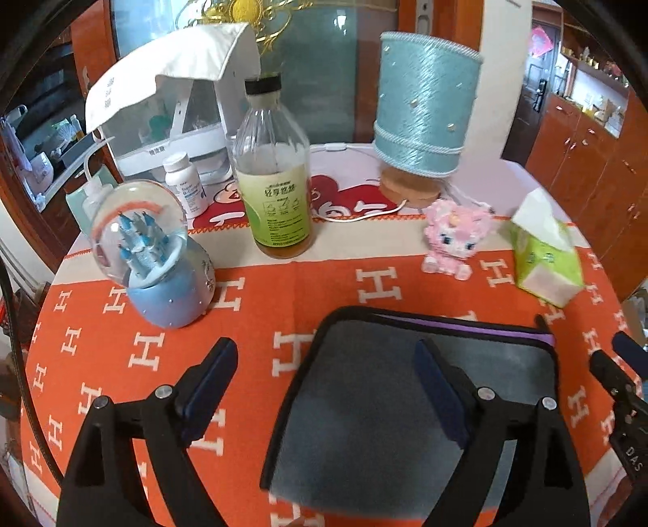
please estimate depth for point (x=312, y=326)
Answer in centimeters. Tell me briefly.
The camera is 24 cm from point (x=312, y=326).
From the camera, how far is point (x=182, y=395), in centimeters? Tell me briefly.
It's roughly 7 cm from the lens.
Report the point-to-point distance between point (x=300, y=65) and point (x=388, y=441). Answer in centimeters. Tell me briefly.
My estimate is 61 cm.
